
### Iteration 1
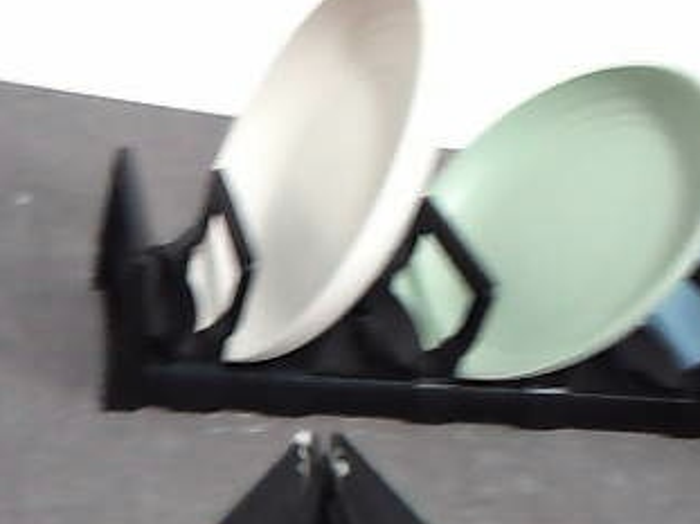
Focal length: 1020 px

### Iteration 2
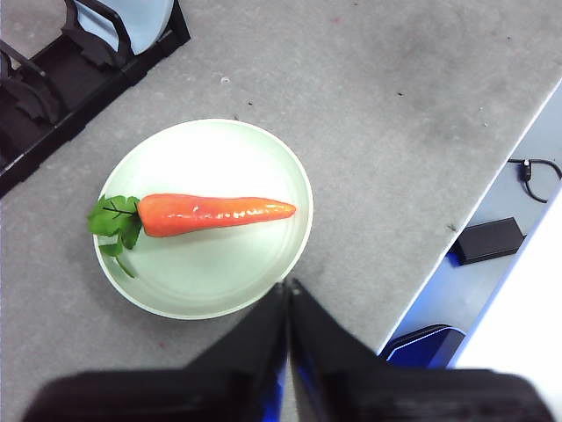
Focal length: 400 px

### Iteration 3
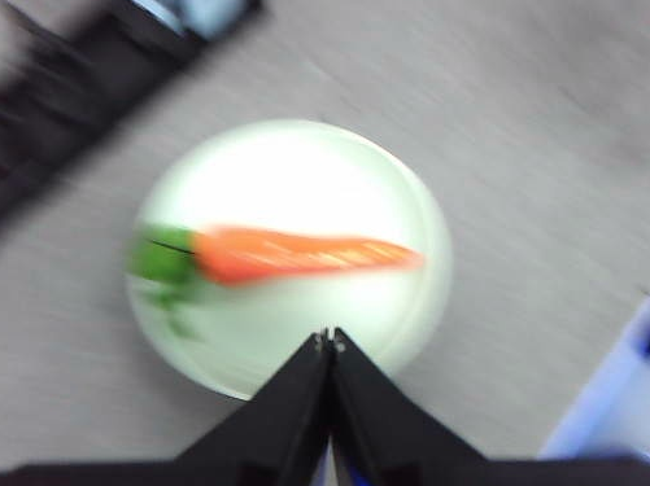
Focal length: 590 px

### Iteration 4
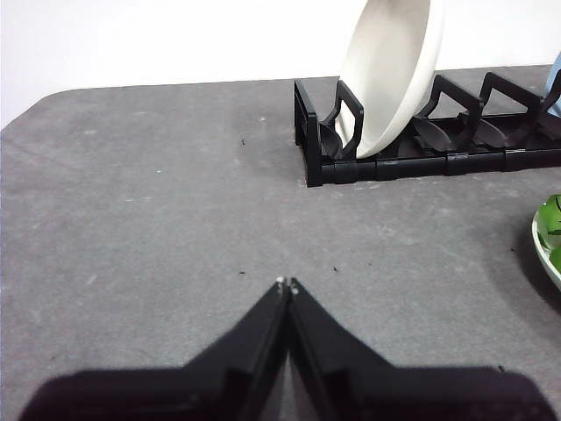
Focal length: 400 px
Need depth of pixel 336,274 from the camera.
About 0.31 m from the camera.

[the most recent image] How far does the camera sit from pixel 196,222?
Roughly 0.37 m from the viewpoint.

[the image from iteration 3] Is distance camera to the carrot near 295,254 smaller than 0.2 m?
no

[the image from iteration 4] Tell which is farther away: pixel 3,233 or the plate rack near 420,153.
The plate rack near 420,153, it's more distant.

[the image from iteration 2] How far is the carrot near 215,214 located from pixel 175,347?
Just about 0.12 m.

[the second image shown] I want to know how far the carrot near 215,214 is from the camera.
I'd say 0.37 m.

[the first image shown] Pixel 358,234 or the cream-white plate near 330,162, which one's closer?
I'd say pixel 358,234.

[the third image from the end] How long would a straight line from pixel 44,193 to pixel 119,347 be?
It comes to 0.19 m.

